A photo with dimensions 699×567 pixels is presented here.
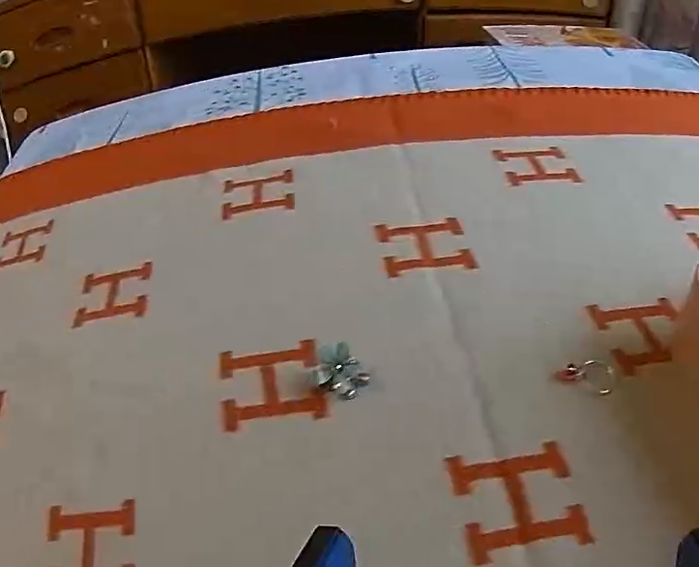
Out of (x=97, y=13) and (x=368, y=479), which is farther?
(x=97, y=13)

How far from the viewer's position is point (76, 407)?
0.263 metres

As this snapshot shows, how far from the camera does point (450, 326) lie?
268 mm

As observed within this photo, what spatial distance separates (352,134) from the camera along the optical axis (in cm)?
40.8

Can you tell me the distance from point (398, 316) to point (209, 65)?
37.59 inches

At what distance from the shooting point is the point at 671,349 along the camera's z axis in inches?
9.40

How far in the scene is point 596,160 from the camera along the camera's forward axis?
14.30 inches

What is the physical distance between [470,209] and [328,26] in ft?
2.647

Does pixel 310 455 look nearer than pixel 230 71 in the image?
Yes

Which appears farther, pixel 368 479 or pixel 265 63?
pixel 265 63

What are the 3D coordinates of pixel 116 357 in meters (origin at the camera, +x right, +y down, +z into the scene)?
(-0.119, 0.032, 0.282)

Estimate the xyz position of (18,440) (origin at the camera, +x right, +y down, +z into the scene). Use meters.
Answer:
(-0.167, 0.066, 0.253)

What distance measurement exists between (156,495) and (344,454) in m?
0.081

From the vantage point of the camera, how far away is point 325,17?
39.01 inches

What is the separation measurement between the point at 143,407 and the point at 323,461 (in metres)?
0.092

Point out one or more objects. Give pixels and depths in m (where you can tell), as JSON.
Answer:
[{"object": "blanket", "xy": [174, 506], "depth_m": 0.219}, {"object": "small ring", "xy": [590, 373]}]

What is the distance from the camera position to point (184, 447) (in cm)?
23.8

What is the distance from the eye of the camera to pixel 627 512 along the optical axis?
7.45 inches
